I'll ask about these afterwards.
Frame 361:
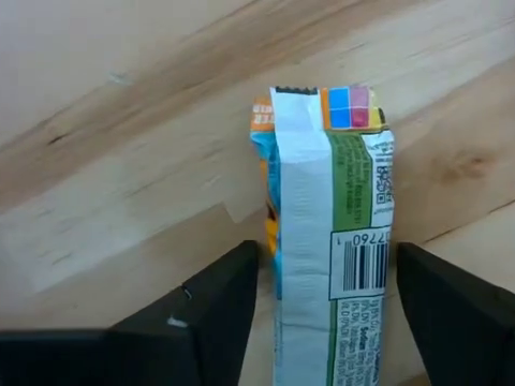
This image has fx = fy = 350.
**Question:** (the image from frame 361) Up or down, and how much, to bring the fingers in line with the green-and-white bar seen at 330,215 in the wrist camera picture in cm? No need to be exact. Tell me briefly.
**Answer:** Roughly 2 cm up.

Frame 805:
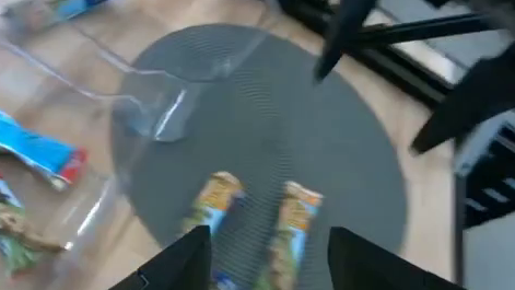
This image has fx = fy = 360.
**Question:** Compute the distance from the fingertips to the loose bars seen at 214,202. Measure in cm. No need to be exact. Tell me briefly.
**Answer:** approx 23 cm

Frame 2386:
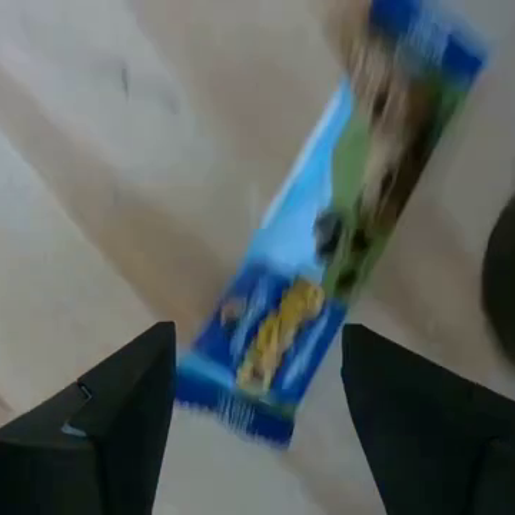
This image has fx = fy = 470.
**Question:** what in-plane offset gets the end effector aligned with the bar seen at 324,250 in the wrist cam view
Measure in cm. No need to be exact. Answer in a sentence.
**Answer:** The move is 2 cm to the right and 2 cm up.

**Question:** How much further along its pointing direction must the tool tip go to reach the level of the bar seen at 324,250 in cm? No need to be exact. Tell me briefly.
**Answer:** Estimated 2 cm.

